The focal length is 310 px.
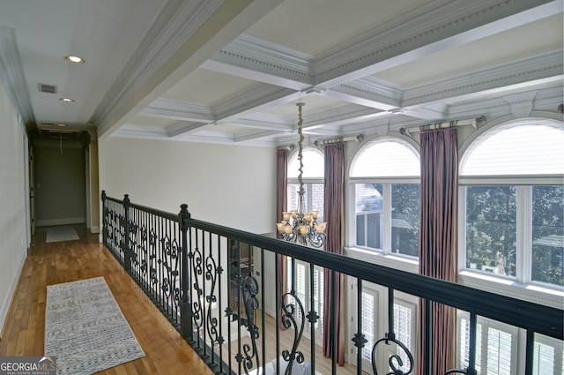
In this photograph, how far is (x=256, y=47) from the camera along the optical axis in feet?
8.63

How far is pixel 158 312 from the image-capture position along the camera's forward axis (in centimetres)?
280

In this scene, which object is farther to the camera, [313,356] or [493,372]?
[493,372]

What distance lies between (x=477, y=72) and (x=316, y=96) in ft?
6.25

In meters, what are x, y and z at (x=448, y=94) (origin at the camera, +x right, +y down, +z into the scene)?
(1.95, -1.08, 3.58)

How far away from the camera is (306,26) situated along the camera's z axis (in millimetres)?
2387

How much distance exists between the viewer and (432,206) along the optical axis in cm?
491

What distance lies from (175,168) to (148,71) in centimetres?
429

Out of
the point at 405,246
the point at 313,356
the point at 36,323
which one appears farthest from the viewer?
the point at 405,246

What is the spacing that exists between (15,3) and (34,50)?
2.77ft

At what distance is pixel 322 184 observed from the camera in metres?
7.47

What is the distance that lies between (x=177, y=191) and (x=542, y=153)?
21.5 feet

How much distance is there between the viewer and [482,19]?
1925 mm

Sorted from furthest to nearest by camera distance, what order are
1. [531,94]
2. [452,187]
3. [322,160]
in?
[322,160], [452,187], [531,94]

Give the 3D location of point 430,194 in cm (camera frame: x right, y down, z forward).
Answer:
(239, 11, 492)

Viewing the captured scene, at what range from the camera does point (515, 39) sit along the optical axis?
8.52ft

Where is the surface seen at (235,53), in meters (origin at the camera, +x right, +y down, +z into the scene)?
(-0.39, -1.12, 2.55)

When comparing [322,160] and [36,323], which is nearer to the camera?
[36,323]

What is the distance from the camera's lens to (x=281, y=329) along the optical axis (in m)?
7.23

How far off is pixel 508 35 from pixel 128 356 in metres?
3.85

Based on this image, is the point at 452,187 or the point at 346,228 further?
the point at 346,228

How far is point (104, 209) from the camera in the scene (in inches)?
215

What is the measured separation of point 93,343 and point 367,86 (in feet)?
11.8
